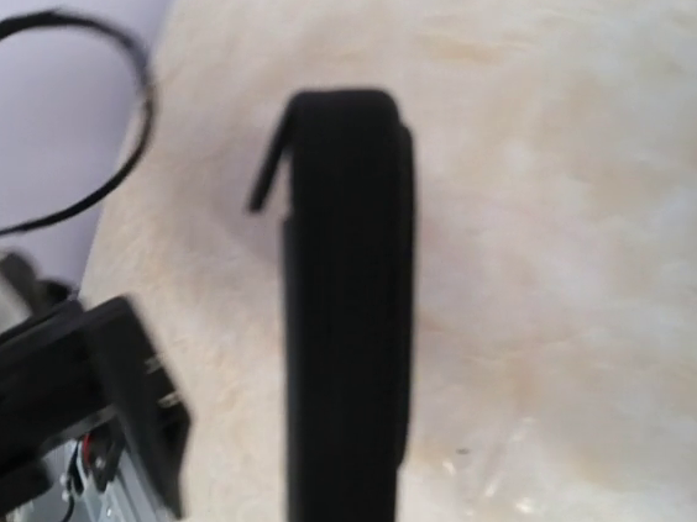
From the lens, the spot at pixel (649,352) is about 20.1 centimeters away.
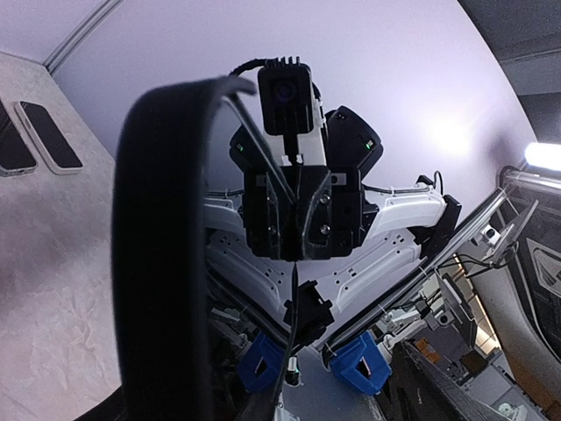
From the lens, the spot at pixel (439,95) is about 66.5 centimeters away.
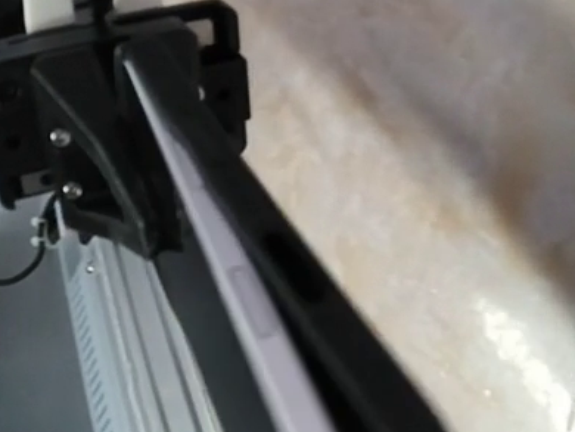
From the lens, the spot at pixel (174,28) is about 24.6 centimeters away.
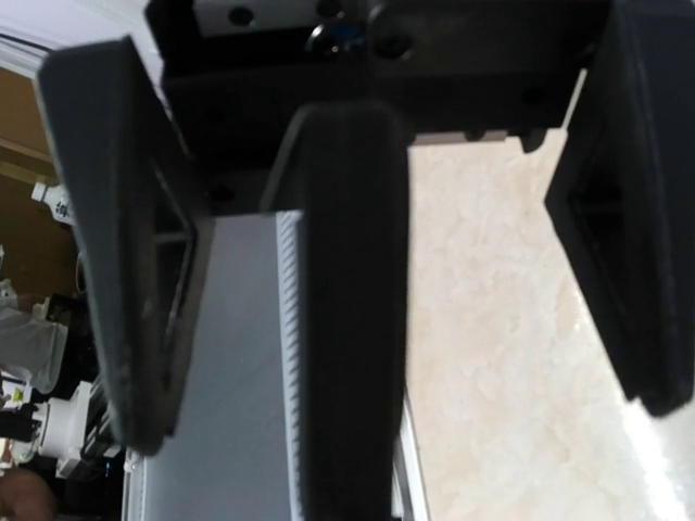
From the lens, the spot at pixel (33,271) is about 408.9 centimeters away.
